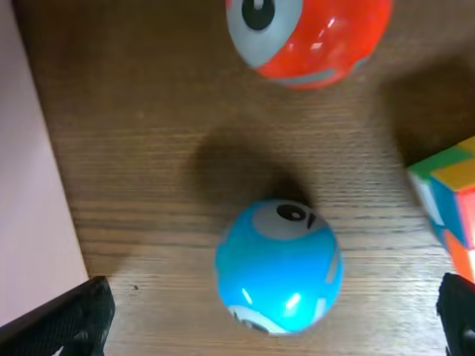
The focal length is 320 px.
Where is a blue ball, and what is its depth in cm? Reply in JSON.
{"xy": [277, 253], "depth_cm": 12.9}
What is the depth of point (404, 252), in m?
0.177
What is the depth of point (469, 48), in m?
0.147
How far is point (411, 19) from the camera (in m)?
0.147
